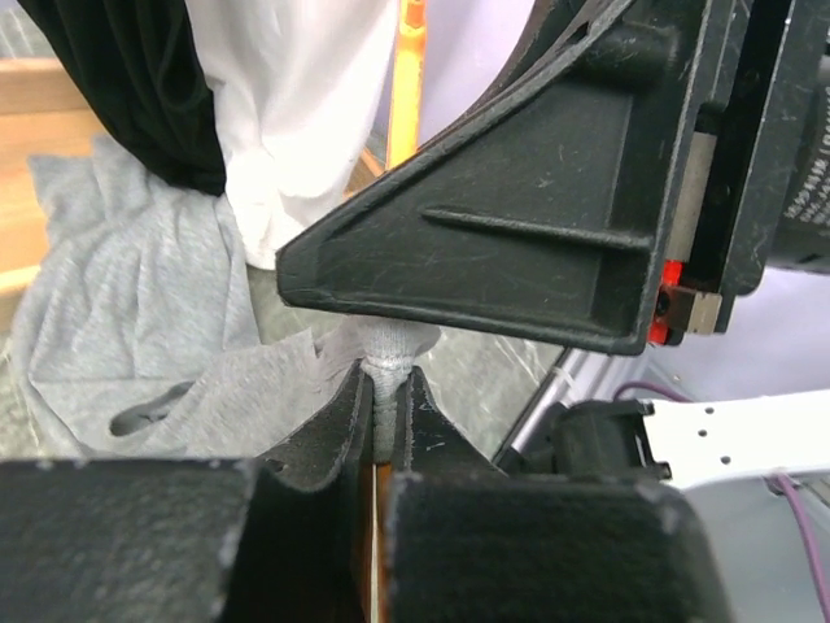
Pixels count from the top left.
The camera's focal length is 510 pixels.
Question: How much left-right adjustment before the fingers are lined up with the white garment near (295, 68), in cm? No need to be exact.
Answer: Best guess: 8 cm to the left.

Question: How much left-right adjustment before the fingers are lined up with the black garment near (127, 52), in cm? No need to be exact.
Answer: Best guess: 18 cm to the left.

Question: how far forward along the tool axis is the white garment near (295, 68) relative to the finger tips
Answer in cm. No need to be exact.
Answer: Approx. 28 cm.

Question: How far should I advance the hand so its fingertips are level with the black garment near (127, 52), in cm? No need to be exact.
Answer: I'd say 25 cm.

